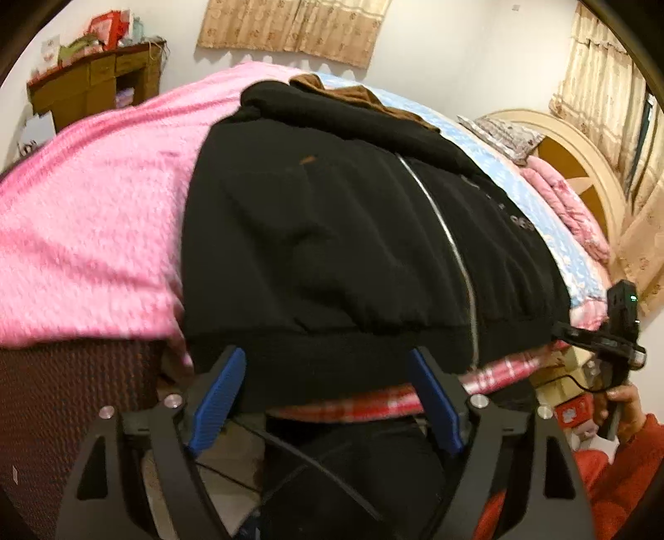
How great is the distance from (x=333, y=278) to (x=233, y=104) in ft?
1.148

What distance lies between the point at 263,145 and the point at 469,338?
256 millimetres

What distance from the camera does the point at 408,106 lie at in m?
0.903

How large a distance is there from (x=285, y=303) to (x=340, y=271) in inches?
1.61

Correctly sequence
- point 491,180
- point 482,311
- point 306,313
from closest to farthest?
point 306,313 < point 482,311 < point 491,180

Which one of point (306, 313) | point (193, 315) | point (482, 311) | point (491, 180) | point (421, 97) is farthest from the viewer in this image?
point (421, 97)

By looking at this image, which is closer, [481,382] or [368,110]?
[481,382]

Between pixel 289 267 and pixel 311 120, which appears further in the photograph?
pixel 311 120

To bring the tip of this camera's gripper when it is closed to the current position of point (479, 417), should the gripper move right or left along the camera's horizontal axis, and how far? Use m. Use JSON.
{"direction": "right", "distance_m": 0.048}

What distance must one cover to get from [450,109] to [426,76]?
1.302 feet

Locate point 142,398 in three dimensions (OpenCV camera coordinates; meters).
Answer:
(-0.080, 0.051, 0.082)

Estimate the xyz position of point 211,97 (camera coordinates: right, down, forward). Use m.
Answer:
(-0.198, -0.326, 0.326)

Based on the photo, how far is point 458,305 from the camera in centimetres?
18.7

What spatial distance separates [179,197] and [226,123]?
0.472ft

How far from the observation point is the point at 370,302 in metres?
0.155

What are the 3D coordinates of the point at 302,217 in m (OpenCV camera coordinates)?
(-0.015, -0.046, 0.173)

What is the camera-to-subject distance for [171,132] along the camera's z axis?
0.203 metres

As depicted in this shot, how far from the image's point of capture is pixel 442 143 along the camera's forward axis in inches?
12.79

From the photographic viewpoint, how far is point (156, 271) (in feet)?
0.361

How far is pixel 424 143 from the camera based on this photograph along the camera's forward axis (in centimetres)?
30.5

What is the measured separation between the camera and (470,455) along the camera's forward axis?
4.7 cm

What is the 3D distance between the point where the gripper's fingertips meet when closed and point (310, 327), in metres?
0.017

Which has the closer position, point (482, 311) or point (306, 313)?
point (306, 313)

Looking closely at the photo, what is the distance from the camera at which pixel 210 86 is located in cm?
39.8

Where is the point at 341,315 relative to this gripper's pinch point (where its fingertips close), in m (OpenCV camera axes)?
(0.011, -0.015, 0.020)

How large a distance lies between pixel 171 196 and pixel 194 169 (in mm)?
48

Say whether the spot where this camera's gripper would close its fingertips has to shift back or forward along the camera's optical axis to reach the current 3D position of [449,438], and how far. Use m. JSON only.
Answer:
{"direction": "back", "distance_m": 0.069}
